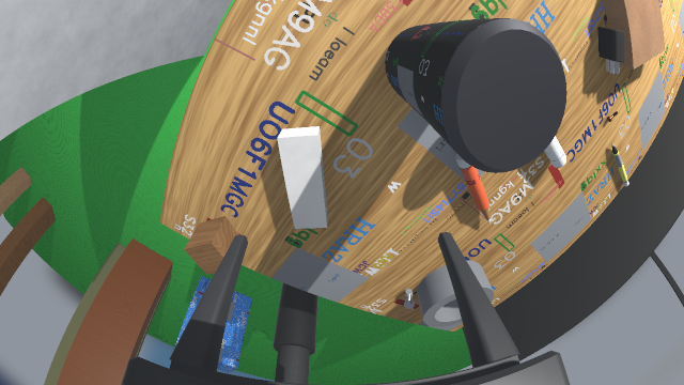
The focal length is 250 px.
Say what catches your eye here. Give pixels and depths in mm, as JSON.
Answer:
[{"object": "can", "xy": [482, 87], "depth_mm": 72}, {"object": "marker", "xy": [475, 186], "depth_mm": 224}, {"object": "bolt", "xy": [409, 302], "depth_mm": 344}, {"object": "block", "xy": [304, 175], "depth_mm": 208}, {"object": "cube", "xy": [211, 243], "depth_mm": 222}]

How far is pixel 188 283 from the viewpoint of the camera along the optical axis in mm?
1647

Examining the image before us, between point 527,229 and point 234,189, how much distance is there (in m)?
0.382

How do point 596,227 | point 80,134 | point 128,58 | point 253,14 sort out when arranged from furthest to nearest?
point 80,134
point 128,58
point 596,227
point 253,14

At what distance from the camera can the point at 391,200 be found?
0.250 metres

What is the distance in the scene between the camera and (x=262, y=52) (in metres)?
0.167

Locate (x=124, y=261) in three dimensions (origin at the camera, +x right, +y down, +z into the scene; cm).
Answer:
(-150.5, 47.7, 121.3)

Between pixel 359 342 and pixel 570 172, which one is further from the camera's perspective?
pixel 359 342

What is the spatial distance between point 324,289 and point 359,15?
12.93 inches

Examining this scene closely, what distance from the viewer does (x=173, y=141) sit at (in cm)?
99.0

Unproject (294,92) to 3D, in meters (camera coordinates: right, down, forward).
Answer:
(-0.038, -0.081, 0.187)

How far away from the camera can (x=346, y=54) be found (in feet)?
0.561

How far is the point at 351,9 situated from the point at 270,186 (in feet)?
0.573

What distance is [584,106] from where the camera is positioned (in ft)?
0.593

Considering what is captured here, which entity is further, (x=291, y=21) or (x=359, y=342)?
(x=359, y=342)

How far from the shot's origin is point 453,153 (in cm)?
22.0

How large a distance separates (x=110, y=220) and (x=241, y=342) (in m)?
1.319

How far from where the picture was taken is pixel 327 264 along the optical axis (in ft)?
0.999
